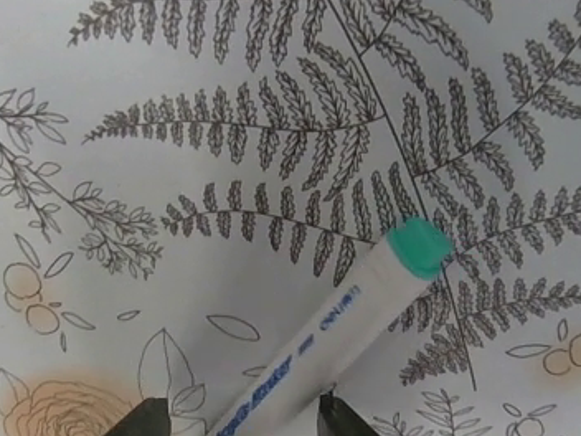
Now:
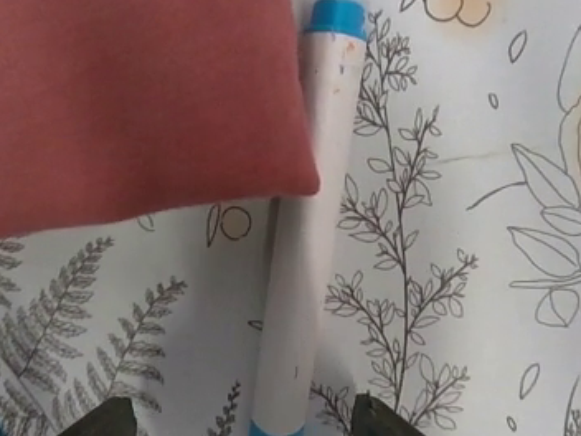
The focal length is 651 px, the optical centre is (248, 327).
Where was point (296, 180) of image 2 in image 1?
out of view
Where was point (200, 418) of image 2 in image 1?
out of view
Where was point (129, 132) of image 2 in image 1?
out of view
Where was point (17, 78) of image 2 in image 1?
out of view
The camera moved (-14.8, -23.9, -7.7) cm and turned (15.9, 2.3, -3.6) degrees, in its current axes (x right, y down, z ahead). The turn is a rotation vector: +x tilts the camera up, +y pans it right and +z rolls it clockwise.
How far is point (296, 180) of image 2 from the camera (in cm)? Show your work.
In image 1: out of view, so can't triangulate
Estimated depth ≈ 12.3 cm
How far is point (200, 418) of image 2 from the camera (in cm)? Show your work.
In image 1: out of view, so can't triangulate
Estimated depth ≈ 16.2 cm
